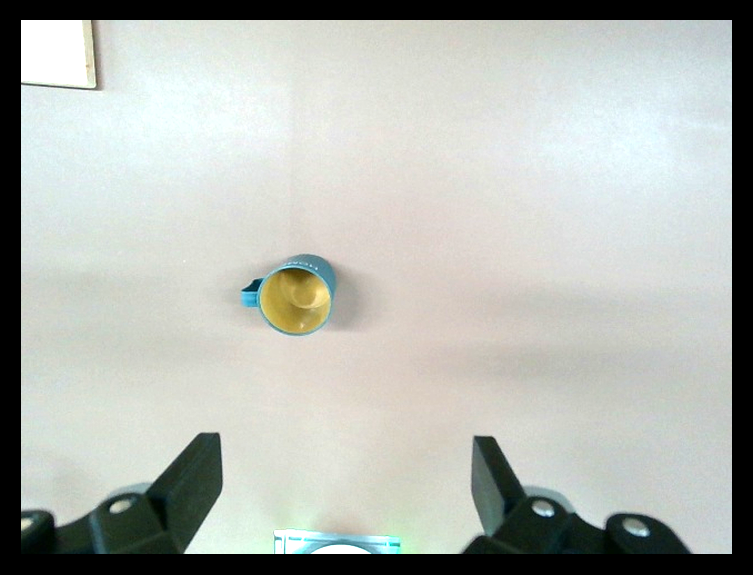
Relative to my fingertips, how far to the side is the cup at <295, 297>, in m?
Laterally, the cup at <295, 297> lies away from the gripper tips by 0.095 m to the left.

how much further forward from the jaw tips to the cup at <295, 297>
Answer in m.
The forward offset of the cup at <295, 297> from the gripper's fingertips along the approach axis is 0.405 m.

